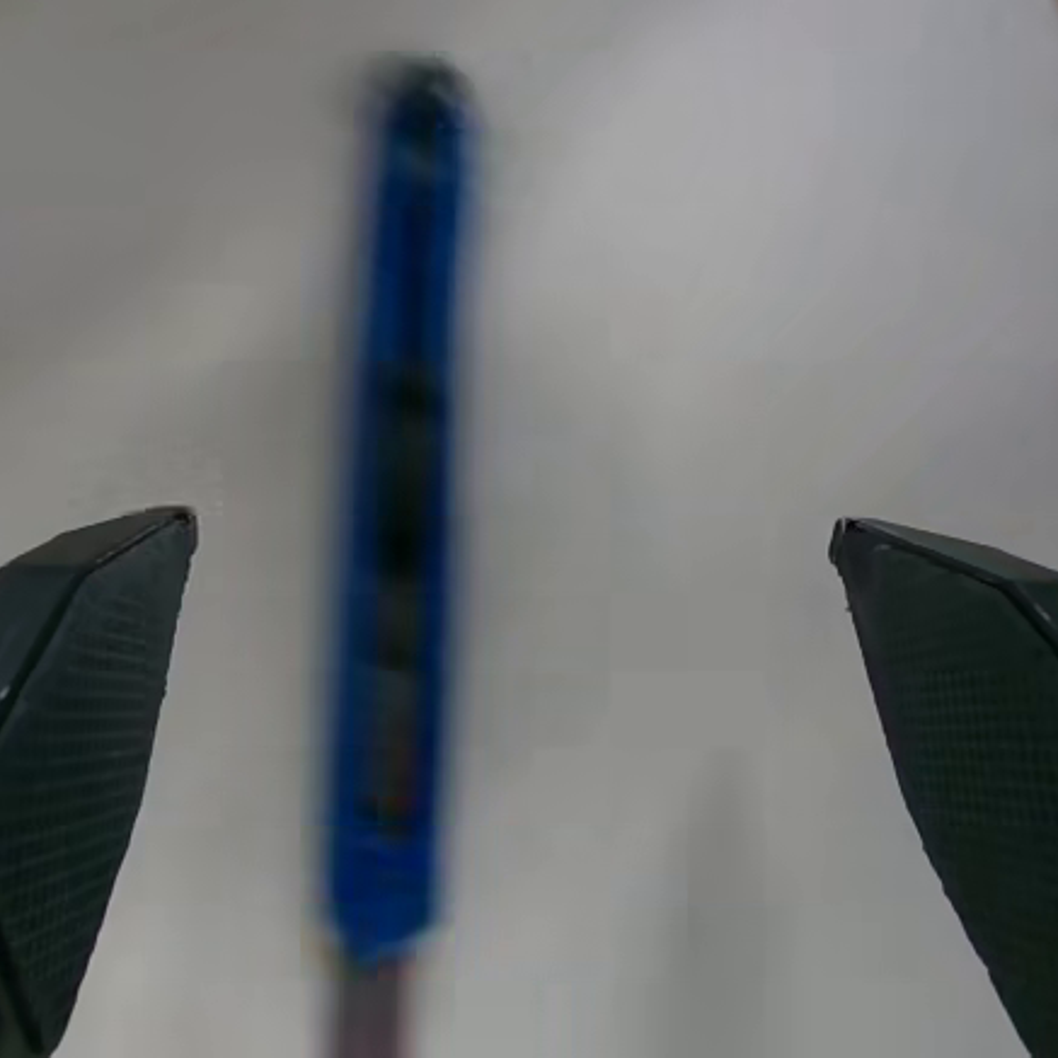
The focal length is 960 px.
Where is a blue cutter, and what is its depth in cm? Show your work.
Pixel: (393, 647)
Edge pixels: (346, 556), (448, 562)
Apparent size = √((448 - 346)² + (562 - 556)²) = 102 px
Actual size ≈ 1.4 cm
Depth = focal length · actual size / apparent size = 960 · 1.4 / 102 = 13.2 cm
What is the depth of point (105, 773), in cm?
7.8
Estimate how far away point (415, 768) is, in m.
0.123
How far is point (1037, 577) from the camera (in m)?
0.076
